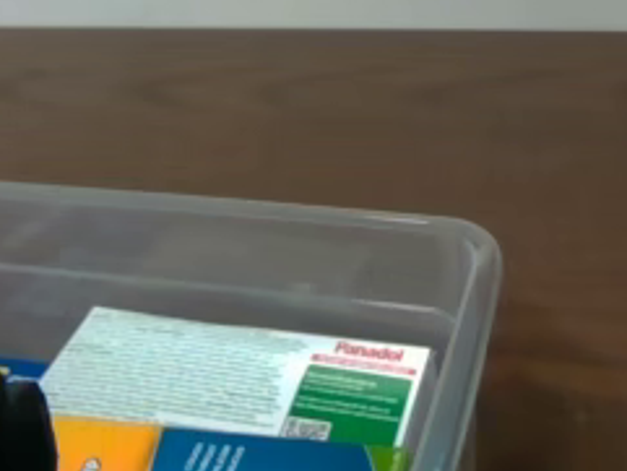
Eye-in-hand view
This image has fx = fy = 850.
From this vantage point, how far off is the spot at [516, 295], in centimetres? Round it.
~37cm
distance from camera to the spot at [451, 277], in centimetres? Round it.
~26cm
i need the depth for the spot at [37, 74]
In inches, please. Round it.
~25in
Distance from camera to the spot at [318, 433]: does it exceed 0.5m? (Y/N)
N
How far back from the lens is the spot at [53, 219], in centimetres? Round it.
~31cm
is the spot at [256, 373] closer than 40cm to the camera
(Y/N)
Y
